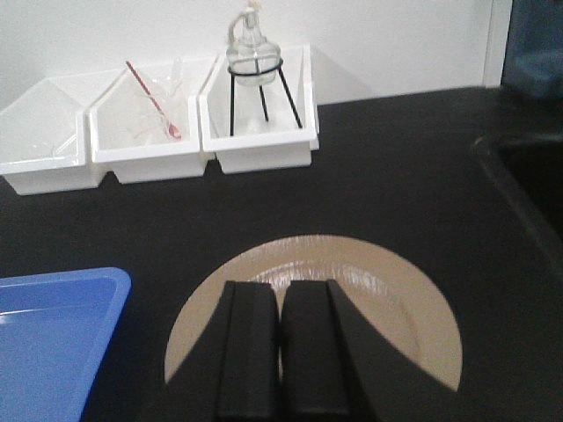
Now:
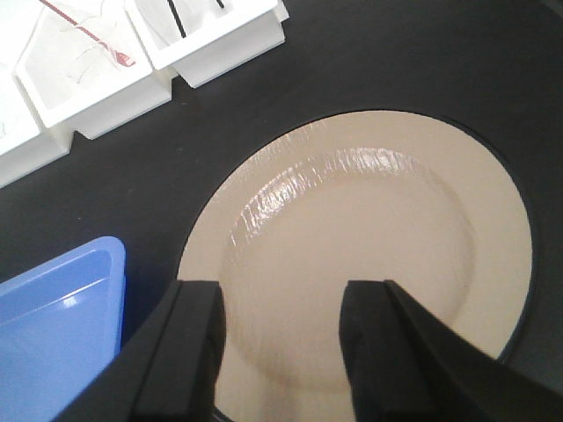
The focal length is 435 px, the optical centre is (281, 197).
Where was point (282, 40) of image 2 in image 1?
[308, 164]
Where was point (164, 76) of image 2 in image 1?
[204, 156]
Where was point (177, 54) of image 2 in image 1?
[223, 146]
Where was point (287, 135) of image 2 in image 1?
[296, 237]
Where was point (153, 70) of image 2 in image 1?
[200, 150]
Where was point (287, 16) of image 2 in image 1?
[317, 147]
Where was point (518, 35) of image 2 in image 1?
[487, 225]
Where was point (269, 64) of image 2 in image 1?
[292, 178]
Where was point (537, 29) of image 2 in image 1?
[502, 226]
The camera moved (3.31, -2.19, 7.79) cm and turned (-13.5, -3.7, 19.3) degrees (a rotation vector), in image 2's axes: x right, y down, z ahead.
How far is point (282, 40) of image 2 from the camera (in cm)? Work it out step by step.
Same point in image 1: (308, 164)
Lens distortion: small
With the camera's turn undone = (308, 164) rotated by (13.5, 3.7, -19.3) degrees = (307, 46)
Parallax in x = 307 - 282 = 25 px
Pixels from centre = 307 - 281 = 26 px
Depth = (focal length × move right - pixels from centre × move ahead) / parallax = (435 × 3.31 - 26 × 7.79) / 25 = (1439.85 - 202.54) / 25 = 1237.31 / 25 = 49.5 cm
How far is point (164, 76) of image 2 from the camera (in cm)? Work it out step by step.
Same point in image 1: (204, 156)
Lens distortion: small
With the camera's turn undone = (204, 156) rotated by (13.5, 3.7, -19.3) degrees = (203, 76)
Parallax in x = 203 - 164 = 39 px
Pixels from centre = 203 - 281 = -78 px
Depth = (focal length × move right - pixels from centre × move ahead) / parallax = (435 × 3.31 - (-78) × 7.79) / 39 = (1439.85 - (-607.62)) / 39 = 2047.47 / 39 = 52.5 cm
